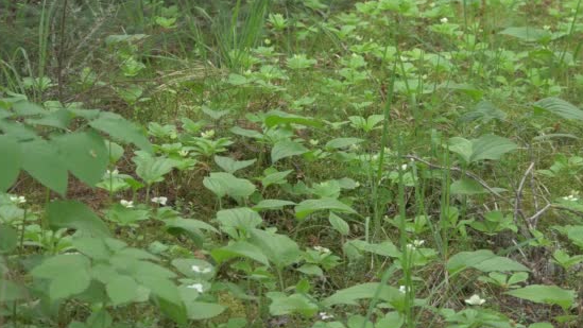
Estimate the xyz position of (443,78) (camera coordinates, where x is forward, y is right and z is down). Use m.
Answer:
(4.13, 0.73, -0.41)

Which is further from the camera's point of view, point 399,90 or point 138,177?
point 399,90

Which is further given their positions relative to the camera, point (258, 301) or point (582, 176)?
point (582, 176)

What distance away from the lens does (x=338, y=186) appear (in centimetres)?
280

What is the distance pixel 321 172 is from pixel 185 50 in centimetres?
151

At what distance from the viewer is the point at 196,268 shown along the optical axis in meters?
2.10

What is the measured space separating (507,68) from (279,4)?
5.01ft

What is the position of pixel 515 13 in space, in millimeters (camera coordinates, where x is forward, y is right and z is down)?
(4896, 1281, -862)

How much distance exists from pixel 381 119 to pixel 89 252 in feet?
5.58

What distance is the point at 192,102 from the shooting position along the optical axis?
3.62 m

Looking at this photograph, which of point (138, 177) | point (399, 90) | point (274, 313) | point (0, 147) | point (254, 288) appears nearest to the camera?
point (0, 147)

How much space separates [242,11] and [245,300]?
245cm

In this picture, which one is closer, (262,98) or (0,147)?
(0,147)

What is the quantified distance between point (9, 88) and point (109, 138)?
2.38 feet

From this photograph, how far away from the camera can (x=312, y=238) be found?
9.21ft

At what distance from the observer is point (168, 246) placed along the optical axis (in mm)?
2398

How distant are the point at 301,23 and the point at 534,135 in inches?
56.2

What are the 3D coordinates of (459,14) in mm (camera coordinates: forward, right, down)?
(4952, 970, -866)

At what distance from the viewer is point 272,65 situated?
12.9ft

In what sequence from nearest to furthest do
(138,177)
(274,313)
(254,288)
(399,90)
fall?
(274,313) → (254,288) → (138,177) → (399,90)

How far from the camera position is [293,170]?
316 centimetres

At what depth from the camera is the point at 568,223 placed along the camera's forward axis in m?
2.93

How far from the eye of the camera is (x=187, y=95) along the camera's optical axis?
12.1ft
